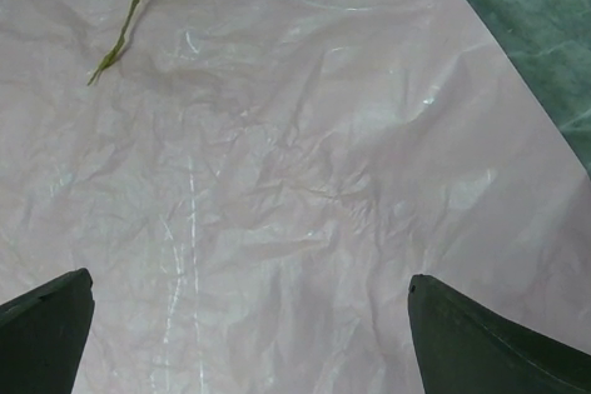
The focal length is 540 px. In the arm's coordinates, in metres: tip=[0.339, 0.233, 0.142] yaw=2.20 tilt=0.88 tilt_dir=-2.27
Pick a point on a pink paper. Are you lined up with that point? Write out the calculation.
Pink paper: at (311, 150)
Where the gripper would land if lowered straight down: (327, 248)
Error right in the picture ~ -0.008 m
Error up in the picture ~ 0.048 m
Picture right, in the arm's axes = (cos(yaw), sin(yaw)) = (cos(2.20), sin(2.20)) = (-0.589, 0.808)
Picture up, in the arm's axes = (-sin(yaw), cos(yaw)) = (-0.808, -0.589)
Move = error right * picture right + error up * picture up = -0.008 * (-0.589, 0.808) + 0.048 * (-0.808, -0.589) = (-0.034, -0.035) m
New position = tip + move = (0.339, 0.233) + (-0.034, -0.035) = (0.305, 0.198) m
Length of the move = sqrt((-0.034)**2 + (-0.035)**2) = 0.049 m
Lined up (within 0.02 m)? 0.049 >= 0.02, so no
